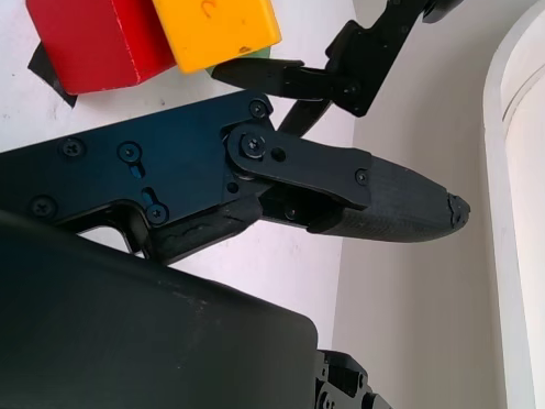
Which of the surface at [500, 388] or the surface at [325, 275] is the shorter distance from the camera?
surface at [500, 388]
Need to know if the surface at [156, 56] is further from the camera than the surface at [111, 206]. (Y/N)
Y
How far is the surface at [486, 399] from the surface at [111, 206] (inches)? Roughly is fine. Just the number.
24
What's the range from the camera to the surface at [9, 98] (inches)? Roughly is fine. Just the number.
8
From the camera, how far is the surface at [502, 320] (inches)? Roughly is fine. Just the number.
20
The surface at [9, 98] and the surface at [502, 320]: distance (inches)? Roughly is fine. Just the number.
21
